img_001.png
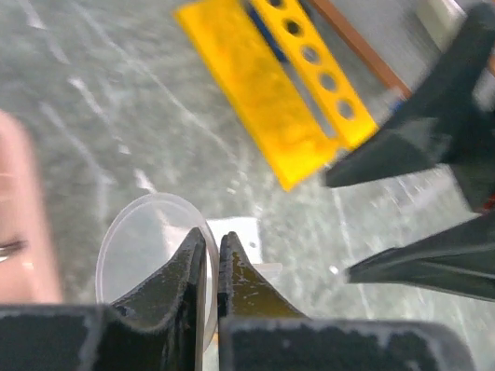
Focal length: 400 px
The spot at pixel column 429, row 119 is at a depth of 21.1 centimeters.
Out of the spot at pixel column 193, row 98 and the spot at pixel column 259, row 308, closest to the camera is the spot at pixel column 259, row 308.
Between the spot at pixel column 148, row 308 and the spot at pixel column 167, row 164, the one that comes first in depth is the spot at pixel column 148, row 308.
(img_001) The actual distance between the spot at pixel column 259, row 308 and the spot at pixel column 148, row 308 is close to 2.2 centimeters.
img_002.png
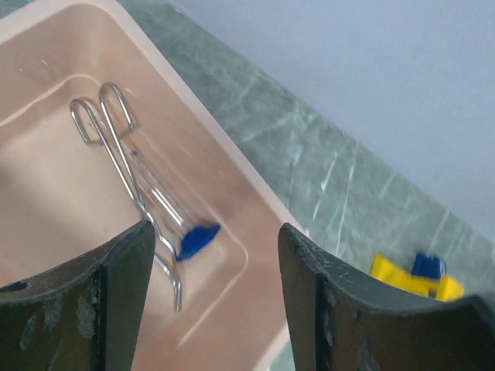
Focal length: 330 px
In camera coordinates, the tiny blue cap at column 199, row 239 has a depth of 33.6 centimeters.
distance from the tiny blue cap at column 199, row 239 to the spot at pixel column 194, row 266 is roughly 5.3 centimeters
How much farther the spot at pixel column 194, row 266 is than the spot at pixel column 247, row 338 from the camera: 10.0 centimeters.
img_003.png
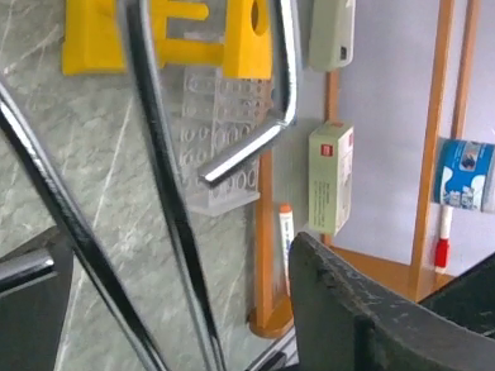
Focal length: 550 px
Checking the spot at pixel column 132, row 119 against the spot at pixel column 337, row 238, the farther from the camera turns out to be the spot at pixel column 337, row 238.
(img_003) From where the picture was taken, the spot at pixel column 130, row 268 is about 38.5 centimeters away.
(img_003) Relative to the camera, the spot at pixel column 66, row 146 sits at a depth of 31.0 centimeters.
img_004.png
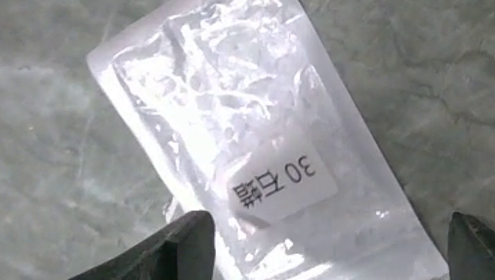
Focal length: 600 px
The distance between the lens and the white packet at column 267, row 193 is 16.3 centimeters.
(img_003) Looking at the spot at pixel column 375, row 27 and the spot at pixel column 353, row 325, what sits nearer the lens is the spot at pixel column 353, row 325.
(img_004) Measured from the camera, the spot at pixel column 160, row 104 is 16.7 centimeters away.
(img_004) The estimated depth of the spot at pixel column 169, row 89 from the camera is 16.4 centimeters.
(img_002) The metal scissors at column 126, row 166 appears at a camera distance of 34.6 centimeters.
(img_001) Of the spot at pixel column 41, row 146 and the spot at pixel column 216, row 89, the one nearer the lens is the spot at pixel column 41, row 146.
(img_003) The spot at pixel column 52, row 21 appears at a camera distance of 28.4 centimeters.
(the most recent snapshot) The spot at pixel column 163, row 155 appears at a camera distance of 17.3 centimeters.
